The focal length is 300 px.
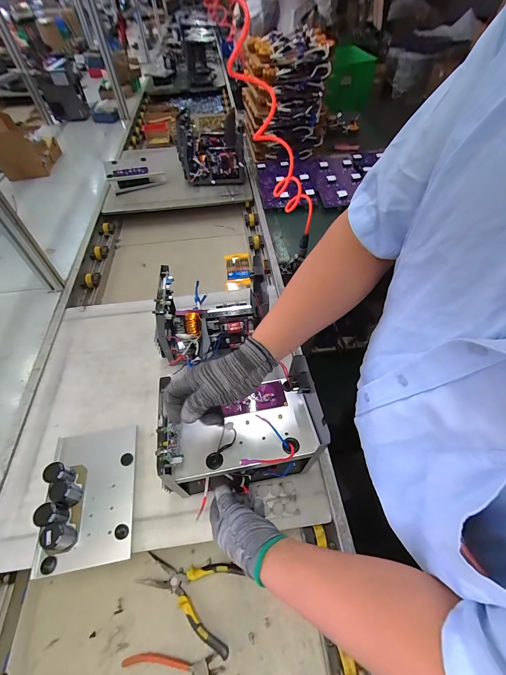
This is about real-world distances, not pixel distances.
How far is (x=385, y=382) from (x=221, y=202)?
110.5cm

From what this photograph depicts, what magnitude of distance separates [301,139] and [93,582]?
1656mm

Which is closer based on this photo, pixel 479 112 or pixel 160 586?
pixel 479 112

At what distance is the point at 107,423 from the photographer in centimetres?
63.4

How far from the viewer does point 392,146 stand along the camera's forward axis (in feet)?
0.999

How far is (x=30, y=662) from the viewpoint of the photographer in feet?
1.560

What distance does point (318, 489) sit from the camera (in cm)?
55.1

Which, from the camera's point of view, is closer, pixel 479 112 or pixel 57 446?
pixel 479 112

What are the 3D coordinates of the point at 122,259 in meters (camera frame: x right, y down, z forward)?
(-0.473, -0.285, 1.083)

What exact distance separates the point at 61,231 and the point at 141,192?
56.8cm

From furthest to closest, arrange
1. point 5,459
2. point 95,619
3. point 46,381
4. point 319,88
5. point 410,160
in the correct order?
point 319,88 > point 46,381 > point 5,459 > point 95,619 > point 410,160

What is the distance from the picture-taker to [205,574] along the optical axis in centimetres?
52.3

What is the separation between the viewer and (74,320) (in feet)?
2.657

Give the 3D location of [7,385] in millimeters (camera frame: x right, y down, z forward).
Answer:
(-579, 112, 703)

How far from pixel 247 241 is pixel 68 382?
2.599ft

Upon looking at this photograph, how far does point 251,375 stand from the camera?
388mm

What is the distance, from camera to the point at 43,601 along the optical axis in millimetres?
517

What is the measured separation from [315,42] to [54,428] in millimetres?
1668

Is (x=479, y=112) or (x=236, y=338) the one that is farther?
(x=236, y=338)

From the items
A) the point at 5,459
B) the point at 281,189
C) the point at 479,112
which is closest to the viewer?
the point at 479,112

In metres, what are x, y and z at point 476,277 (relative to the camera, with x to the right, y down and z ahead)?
(0.159, -0.043, 0.212)

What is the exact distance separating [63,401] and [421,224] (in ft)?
2.463

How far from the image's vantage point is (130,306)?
2.767 ft
